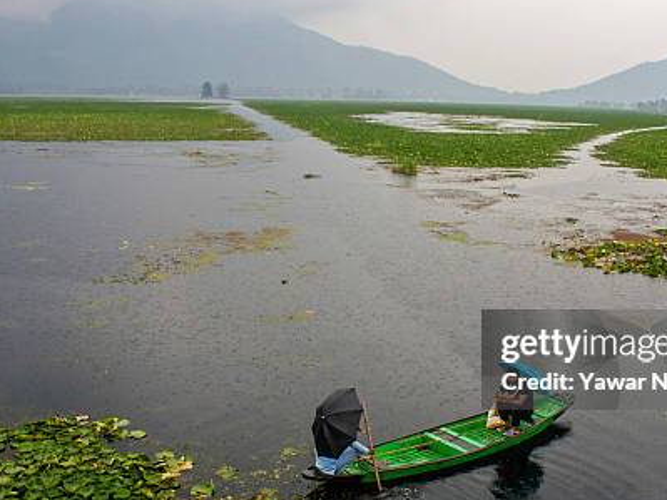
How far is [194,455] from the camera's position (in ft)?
47.6

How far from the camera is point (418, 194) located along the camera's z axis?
46922 millimetres

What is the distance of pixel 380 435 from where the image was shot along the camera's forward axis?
15339 millimetres

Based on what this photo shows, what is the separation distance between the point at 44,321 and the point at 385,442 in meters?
12.4

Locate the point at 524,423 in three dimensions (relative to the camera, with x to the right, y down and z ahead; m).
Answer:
(4.12, 3.76, 14.95)

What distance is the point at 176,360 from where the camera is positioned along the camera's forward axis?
19304mm

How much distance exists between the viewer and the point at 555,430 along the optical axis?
1568cm

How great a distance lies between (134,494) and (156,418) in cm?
311

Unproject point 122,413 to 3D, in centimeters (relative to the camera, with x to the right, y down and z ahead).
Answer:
(-476, 372, 1641)

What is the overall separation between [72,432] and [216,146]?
67729mm

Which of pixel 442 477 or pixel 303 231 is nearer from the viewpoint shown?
pixel 442 477

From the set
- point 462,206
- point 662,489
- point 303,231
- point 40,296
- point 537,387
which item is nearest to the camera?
point 662,489

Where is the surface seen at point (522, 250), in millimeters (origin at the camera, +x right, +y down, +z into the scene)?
(8545, -3, 31341)

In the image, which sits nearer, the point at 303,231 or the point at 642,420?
the point at 642,420

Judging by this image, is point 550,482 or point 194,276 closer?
point 550,482

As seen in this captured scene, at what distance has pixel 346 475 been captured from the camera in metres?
13.0

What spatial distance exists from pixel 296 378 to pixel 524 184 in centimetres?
3922

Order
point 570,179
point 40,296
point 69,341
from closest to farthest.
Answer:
point 69,341 < point 40,296 < point 570,179

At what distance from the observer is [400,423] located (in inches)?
622

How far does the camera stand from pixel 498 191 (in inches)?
1940

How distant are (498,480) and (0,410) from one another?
11142 mm

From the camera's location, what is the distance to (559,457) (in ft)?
47.9

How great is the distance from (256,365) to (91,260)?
13359 mm
